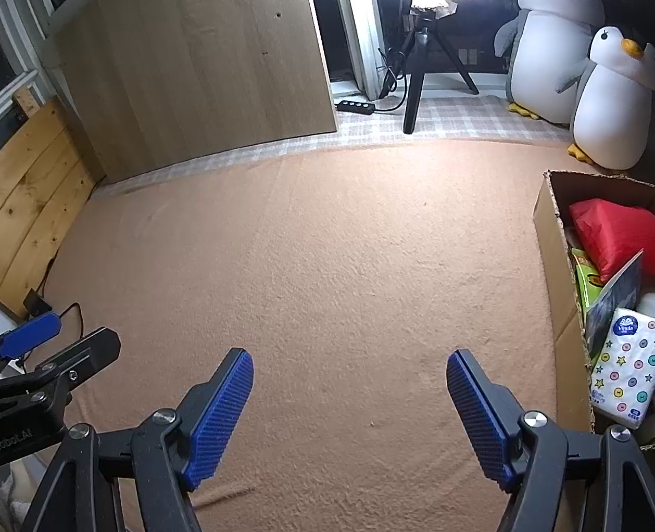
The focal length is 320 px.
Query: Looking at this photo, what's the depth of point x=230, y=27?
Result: approx. 375 mm
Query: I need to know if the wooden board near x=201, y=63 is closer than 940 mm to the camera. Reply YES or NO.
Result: YES
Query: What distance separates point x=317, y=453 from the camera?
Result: approx. 227 mm
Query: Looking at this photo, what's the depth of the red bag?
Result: approx. 203 mm
